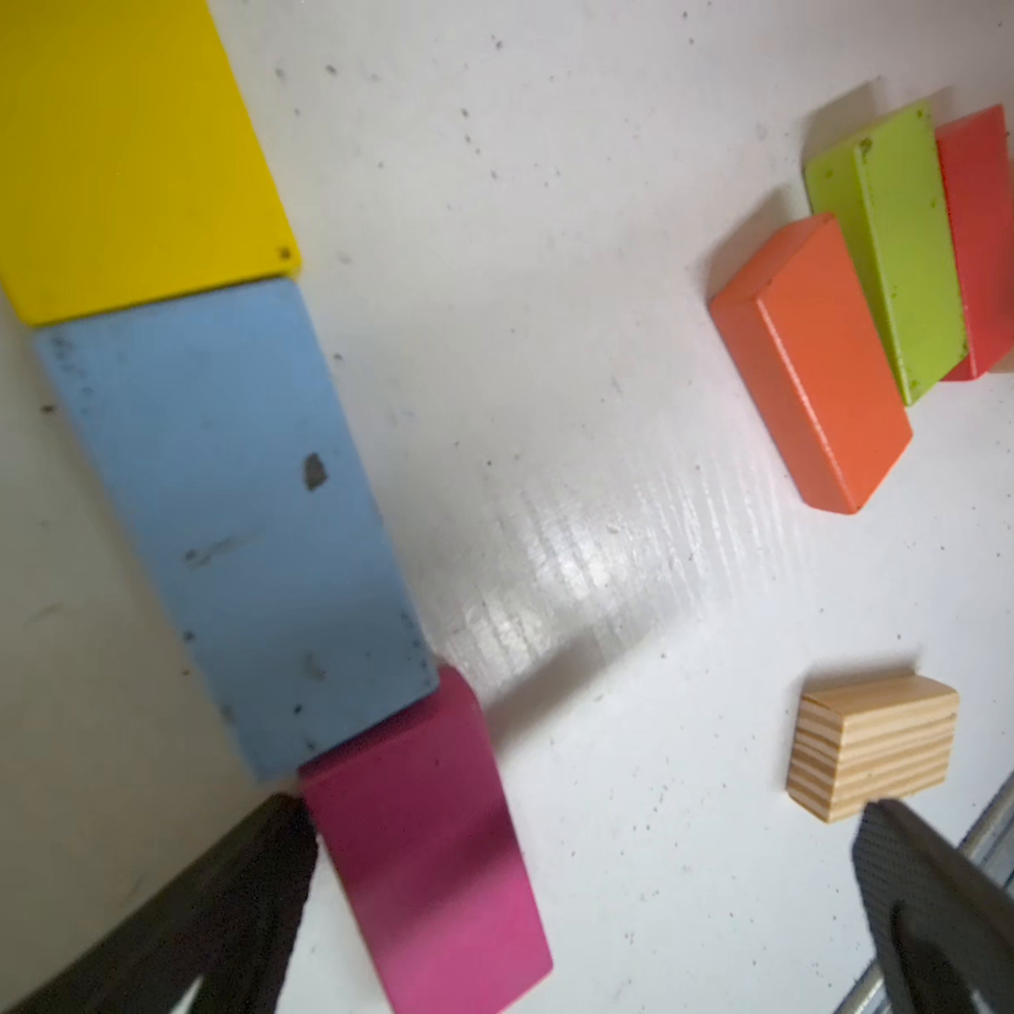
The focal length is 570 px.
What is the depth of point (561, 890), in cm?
12.8
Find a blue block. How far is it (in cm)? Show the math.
Location: (193, 385)
Endpoints: (159, 303), (352, 736)
Span in the image = √((352 - 159)² + (736 - 303)²) = 474 px
Real span ≈ 6.0 cm
Distance = focal length × real span / span in the image = 570 × 6.0 / 474 = 7.2 cm
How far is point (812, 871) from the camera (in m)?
0.18
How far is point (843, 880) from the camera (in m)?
0.19
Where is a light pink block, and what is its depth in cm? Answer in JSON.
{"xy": [401, 793], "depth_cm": 9.1}
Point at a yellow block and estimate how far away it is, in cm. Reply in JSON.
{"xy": [75, 103], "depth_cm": 6.1}
